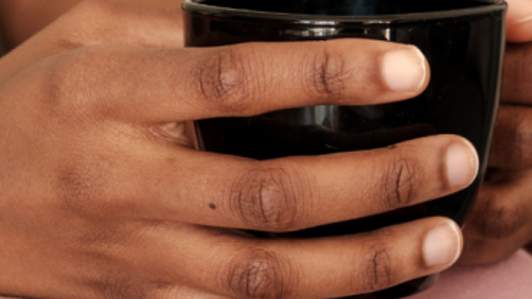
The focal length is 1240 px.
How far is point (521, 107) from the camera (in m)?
0.456
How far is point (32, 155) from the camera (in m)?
0.399
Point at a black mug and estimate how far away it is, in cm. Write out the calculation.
Location: (368, 126)
Endpoints: (186, 45), (495, 114)
Size in pixels = sqrt((495 - 186)^2 + (114 - 45)^2) = 317 px
True size: about 9.2 cm
Distance from the camera = focal length * true size / size in pixels = 1240 * 9.2 / 317 = 36.0 cm
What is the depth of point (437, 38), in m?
0.349
